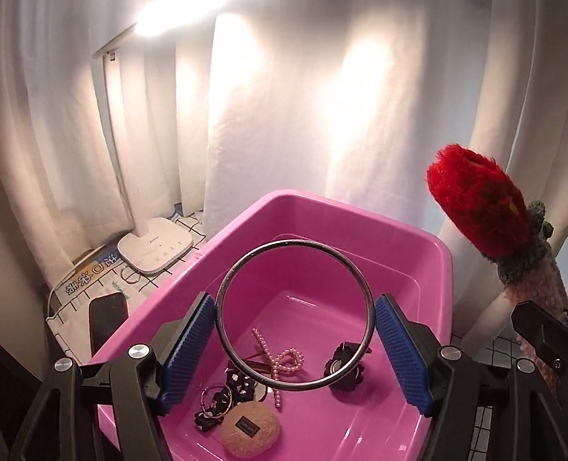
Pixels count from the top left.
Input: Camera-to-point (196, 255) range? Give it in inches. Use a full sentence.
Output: Looking through the camera, point (196, 255) is about 11.1 in away.
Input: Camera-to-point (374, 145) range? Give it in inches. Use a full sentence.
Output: Looking through the camera, point (374, 145) is about 12.3 in away.
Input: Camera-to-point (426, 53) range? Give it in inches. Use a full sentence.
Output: Looking through the camera, point (426, 53) is about 8.8 in away.
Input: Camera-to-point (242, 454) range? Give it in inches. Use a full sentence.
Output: Looking through the camera, point (242, 454) is about 9.7 in away.
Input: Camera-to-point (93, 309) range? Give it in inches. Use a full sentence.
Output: Looking through the camera, point (93, 309) is about 16.4 in away.
